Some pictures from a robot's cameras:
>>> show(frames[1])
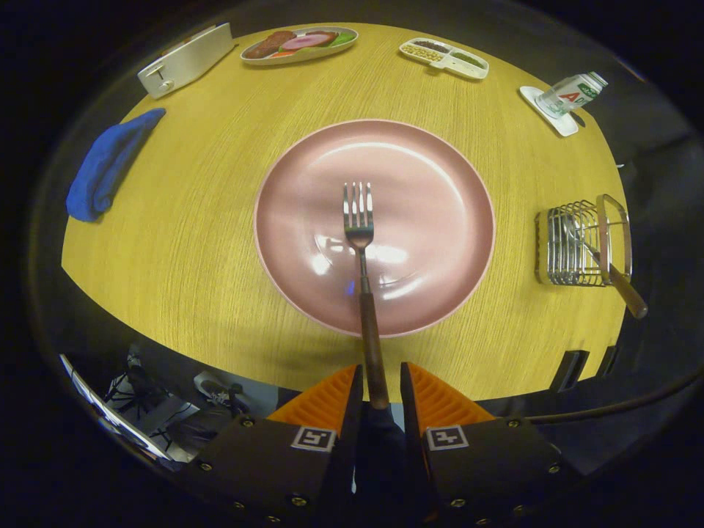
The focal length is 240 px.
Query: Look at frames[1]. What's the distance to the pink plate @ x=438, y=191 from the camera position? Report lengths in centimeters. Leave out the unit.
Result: 20.5
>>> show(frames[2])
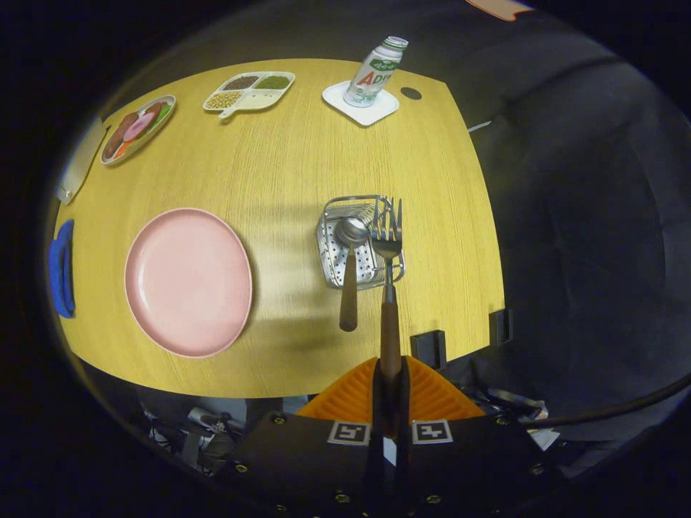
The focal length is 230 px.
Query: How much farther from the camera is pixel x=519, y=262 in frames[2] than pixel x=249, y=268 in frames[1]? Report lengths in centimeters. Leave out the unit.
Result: 36.3
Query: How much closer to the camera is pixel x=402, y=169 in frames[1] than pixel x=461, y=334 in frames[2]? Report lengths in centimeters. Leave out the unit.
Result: 15.4
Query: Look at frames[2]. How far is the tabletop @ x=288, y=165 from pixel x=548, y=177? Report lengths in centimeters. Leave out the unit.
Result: 60.6
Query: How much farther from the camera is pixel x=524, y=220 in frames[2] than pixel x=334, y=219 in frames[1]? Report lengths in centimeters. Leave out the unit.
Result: 30.5
